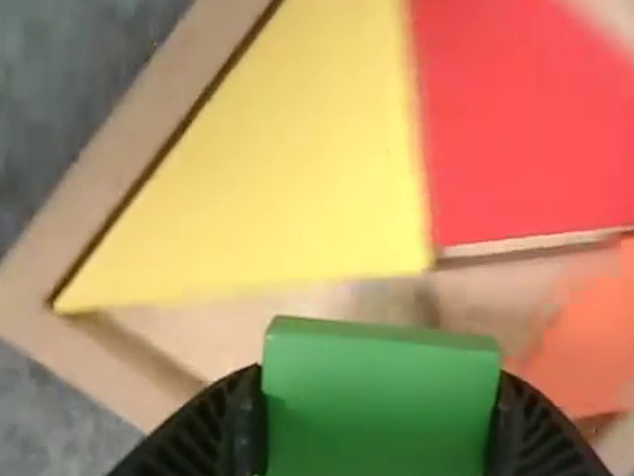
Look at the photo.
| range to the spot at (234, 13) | 5.5 inches |
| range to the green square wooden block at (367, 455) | 4.6 inches |
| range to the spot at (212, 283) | 5.9 inches |
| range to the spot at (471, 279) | 5.9 inches |
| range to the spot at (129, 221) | 5.8 inches |
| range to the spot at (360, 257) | 5.8 inches |
